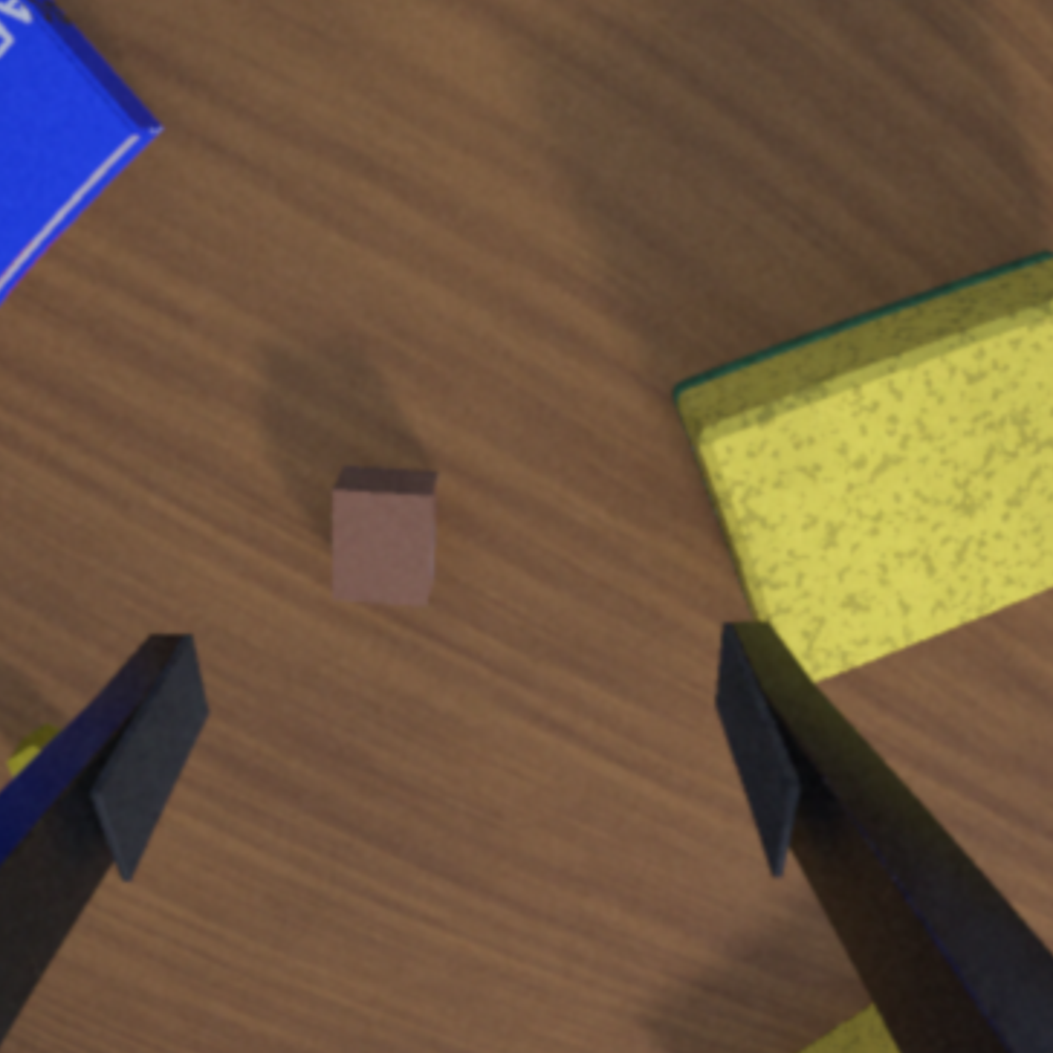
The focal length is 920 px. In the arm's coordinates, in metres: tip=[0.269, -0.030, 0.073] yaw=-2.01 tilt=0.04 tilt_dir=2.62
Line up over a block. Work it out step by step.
Block: pixel (383, 536)
Going straight down, the gripper lands at: (470, 514)
Offset right in the picture ≈ -0.016 m
Offset up in the picture ≈ 0.001 m
Picture right, in the arm's axes = (cos(yaw), sin(yaw)) = (cos(-2.01), sin(-2.01)) = (-0.425, -0.905)
Picture up, in the arm's axes = (-sin(yaw), cos(yaw)) = (0.905, -0.425)
Move = offset right · picture right + offset up · picture up = -0.016 · (-0.425, -0.905) + 0.001 · (0.905, -0.425) = (0.008, 0.014) m
New position = tip + move = (0.269, -0.030) + (0.008, 0.014) = (0.277, -0.016) m
Length of the move = √(0.008² + 0.014²) = 0.016 m
Already lined up (within 0.02 m)? 0.016 < 0.02, so yes
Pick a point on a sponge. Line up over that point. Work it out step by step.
Sponge: pixel (930, 455)
Going straight down, the gripper lands at: (470, 514)
Offset right in the picture ≈ 0.080 m
Offset up in the picture ≈ 0.023 m
Picture right, in the arm's axes = (cos(yaw), sin(yaw)) = (cos(-2.01), sin(-2.01)) = (-0.425, -0.905)
Picture up, in the arm's axes = (-sin(yaw), cos(yaw)) = (0.905, -0.425)
Move = offset right · picture right + offset up · picture up = 0.080 · (-0.425, -0.905) + 0.023 · (0.905, -0.425) = (-0.013, -0.082) m
New position = tip + move = (0.269, -0.030) + (-0.013, -0.082) = (0.256, -0.112) m
Length of the move = √((-0.013)² + (-0.082)²) = 0.083 m
Already lined up (within 0.02 m)? 0.083 ≥ 0.02, so no
